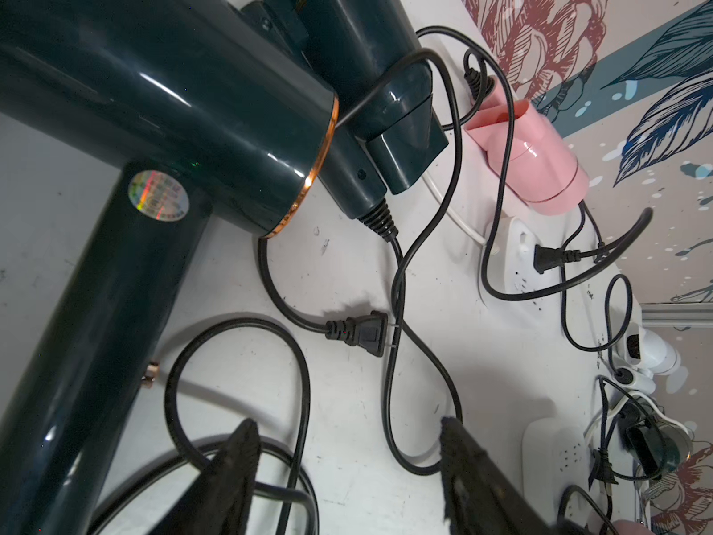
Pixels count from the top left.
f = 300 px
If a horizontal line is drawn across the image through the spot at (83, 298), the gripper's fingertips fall below it.
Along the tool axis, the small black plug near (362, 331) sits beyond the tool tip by 9 cm.
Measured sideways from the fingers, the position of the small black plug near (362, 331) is 1 cm right.
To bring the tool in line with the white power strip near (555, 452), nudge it right.
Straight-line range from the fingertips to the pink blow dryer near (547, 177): 34 cm.
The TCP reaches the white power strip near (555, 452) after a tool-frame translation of 21 cm right, 20 cm down and 12 cm forward.
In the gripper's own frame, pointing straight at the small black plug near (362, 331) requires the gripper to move down.
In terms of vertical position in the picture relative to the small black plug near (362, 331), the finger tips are further down.
